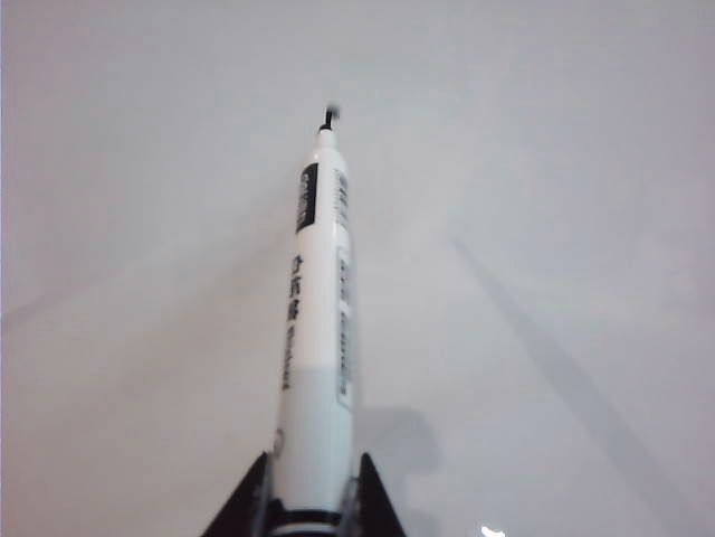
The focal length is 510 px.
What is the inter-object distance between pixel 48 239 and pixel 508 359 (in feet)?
0.889

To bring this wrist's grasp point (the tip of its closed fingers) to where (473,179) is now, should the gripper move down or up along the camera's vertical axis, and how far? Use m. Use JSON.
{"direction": "up", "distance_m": 0.070}

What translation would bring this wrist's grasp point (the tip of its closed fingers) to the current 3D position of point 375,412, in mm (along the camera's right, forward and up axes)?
(15, 164, -37)

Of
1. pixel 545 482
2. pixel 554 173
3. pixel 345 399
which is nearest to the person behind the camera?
pixel 345 399

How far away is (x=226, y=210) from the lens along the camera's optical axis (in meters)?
0.244

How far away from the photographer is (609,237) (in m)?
0.182

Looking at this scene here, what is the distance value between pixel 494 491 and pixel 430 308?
0.335ft

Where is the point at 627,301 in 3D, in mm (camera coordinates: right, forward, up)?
(97, 189, -13)

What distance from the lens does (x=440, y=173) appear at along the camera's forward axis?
0.644ft

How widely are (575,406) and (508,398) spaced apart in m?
0.027

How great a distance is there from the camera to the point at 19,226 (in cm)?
31.0

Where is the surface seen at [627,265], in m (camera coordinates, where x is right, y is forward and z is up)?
(0.095, 0.184, 0.000)

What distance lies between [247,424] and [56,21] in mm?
231

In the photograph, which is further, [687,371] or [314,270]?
[687,371]

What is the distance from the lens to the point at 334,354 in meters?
0.105

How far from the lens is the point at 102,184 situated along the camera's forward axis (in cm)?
26.9

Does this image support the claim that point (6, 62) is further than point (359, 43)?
Yes

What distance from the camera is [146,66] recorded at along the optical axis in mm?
228

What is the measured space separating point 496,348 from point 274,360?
12.0cm

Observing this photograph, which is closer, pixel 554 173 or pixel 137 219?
pixel 554 173

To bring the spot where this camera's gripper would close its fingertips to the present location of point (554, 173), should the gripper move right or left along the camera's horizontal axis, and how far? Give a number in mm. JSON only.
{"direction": "right", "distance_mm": 77}

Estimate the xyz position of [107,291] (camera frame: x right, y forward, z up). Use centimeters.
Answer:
(-15.2, 30.3, -1.5)

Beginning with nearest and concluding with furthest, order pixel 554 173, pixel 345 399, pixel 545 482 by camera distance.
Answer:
pixel 345 399
pixel 554 173
pixel 545 482

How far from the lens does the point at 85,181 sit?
0.273 m

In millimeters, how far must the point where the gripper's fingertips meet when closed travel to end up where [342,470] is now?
8

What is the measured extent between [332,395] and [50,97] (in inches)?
9.71

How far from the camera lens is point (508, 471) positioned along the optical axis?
242 millimetres
